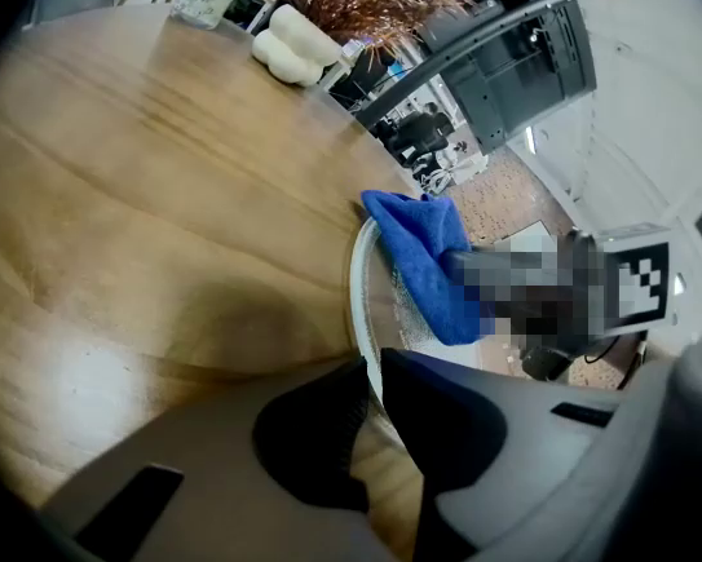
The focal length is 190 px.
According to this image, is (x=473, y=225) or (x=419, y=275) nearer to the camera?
(x=419, y=275)

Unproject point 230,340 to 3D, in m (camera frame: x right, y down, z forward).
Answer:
(-0.049, 0.025, 0.074)

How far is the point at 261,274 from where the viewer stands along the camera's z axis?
0.309 ft

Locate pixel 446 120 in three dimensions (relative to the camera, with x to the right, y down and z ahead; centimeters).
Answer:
(102.7, -177.0, 158.2)

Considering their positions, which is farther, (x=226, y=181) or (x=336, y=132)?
(x=336, y=132)

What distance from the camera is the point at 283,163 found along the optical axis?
0.131 meters

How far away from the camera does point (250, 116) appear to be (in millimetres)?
120

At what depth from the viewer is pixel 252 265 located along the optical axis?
0.092 meters

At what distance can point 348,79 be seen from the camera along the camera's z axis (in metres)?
1.257

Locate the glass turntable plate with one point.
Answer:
(356, 293)

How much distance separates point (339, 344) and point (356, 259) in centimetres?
6.3

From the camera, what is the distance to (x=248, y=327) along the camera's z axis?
0.081m

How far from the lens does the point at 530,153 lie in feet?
8.171

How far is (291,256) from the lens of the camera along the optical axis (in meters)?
0.111

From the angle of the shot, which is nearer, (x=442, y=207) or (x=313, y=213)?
(x=313, y=213)

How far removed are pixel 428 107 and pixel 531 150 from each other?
9.150 ft

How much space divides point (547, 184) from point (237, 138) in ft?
16.007

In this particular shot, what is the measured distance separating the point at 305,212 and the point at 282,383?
0.105 meters
